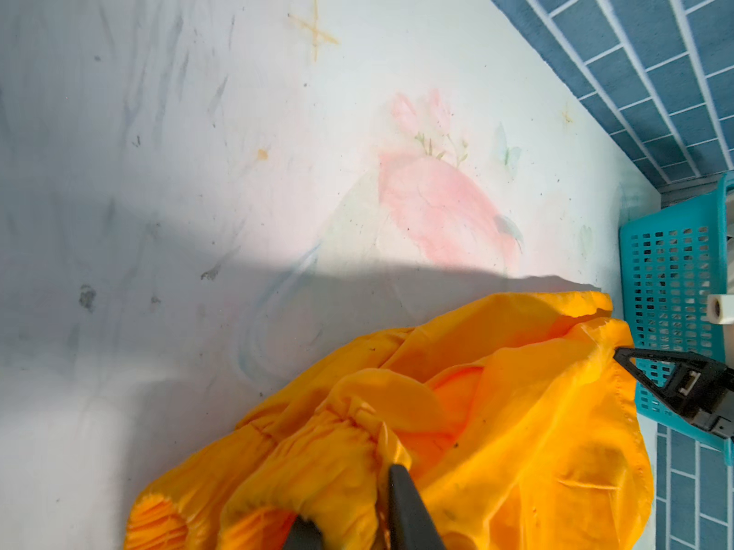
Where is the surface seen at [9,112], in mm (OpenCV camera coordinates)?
(-114, -49, 99)

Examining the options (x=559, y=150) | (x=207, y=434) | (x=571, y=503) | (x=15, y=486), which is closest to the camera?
(x=15, y=486)

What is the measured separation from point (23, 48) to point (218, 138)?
0.194 ft

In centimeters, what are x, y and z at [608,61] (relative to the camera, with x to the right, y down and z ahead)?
(26.5, -21.8, 36.1)

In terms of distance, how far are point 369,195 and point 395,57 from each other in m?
0.091

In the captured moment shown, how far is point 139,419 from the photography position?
11.4 centimetres

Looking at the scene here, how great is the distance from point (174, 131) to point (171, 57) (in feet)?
0.091

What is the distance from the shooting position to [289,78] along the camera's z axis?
0.161m

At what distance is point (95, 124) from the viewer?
0.369 ft

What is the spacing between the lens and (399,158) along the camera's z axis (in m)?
0.208

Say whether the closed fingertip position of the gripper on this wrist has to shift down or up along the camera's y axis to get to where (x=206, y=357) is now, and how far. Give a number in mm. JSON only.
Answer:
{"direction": "up", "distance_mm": 23}

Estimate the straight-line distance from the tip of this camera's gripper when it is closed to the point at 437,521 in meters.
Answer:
0.048

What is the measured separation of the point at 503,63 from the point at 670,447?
0.791m

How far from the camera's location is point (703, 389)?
316 millimetres

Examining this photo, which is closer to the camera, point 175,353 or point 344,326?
point 175,353

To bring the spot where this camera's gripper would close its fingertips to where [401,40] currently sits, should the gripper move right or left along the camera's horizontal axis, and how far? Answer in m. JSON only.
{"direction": "right", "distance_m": 0.025}

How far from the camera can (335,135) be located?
6.99 inches

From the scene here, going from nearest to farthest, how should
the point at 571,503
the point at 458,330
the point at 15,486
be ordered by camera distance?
the point at 15,486, the point at 458,330, the point at 571,503

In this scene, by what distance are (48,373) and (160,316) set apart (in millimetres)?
36

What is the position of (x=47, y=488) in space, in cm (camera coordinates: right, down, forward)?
(-10.8, 6.7, 9.7)

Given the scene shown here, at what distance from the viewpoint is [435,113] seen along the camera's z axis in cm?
23.4

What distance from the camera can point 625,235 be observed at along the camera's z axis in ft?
1.652

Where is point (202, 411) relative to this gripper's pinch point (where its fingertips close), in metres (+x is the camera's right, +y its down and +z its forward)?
(-0.068, -0.002, 0.037)

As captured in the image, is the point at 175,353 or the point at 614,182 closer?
the point at 175,353

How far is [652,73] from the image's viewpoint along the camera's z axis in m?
0.376

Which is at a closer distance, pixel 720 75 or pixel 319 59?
pixel 319 59

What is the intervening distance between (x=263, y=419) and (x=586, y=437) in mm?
310
